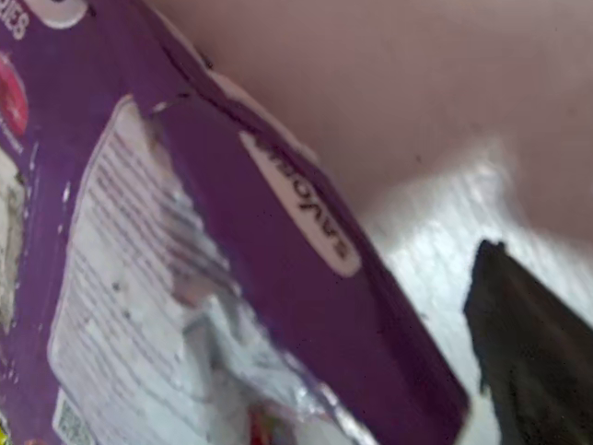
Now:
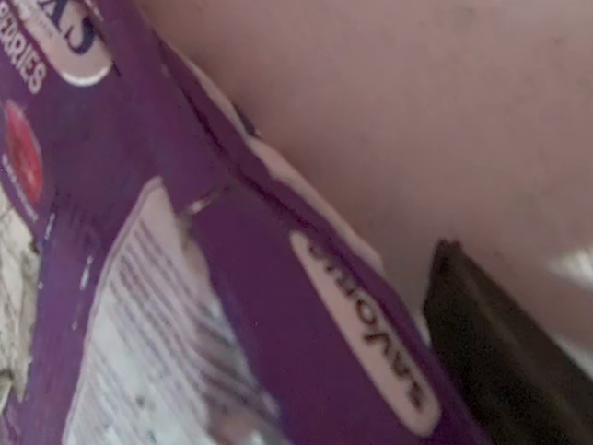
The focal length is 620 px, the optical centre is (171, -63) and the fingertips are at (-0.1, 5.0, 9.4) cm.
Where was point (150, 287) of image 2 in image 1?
[123, 185]
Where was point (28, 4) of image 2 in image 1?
out of view
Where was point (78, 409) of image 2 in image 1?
[61, 315]
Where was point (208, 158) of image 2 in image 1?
[172, 79]
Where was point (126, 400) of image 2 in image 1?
[104, 289]
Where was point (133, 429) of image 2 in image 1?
[110, 314]
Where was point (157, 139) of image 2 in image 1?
[129, 63]
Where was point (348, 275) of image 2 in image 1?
[287, 163]
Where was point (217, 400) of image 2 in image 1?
[181, 269]
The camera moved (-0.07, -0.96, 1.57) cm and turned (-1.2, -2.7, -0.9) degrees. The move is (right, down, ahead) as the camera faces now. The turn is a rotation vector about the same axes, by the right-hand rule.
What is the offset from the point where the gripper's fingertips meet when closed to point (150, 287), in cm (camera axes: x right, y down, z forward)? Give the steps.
Same point in image 1: (123, 185)
Lens distortion: small
With the camera's turn undone = (123, 185) rotated by (1.2, 2.7, 0.9) degrees = (149, 169)
Shift in y = 169 - 287 = -118 px
Pixels from centre = 169 - (-63) = 232 px
Depth = (focal length × move down - pixels from centre × move ahead) / shift = (620 × (-0.96) - 232 × 1.57) / (-118) = (-595.2 - 364.24) / (-118) = -959.44 / (-118) = 8.1 cm
Right of the camera ≈ -0.3 cm
Down from the camera ≈ 4.3 cm
From the fingertips = (right, down, depth) - fingertips = (-0.3, 4.3, 8.1) - (-0.1, 5.0, 9.4) = (-0.2, -0.7, -1.3) cm
If I closed now, would that point be between the fingertips? maybe
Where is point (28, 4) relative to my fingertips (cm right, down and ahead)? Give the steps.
Same point in image 1: out of view, so can't triangulate
Depth by eye ≈ 11.8 cm
Right of the camera = (x - centre x) × depth / focal length = (28 - 171) × 11.8 / 620 = -2.7 cm
Down from the camera = (y - centre y) × depth / focal length = (4 - (-63)) × 11.8 / 620 = 1.3 cm
From the fingertips = (right, down, depth) - fingertips = (-2.7, 1.3, 11.8) - (-0.1, 5.0, 9.4) = (-2.6, -3.7, 2.4) cm
If I closed now, would that point be between the fingertips? no
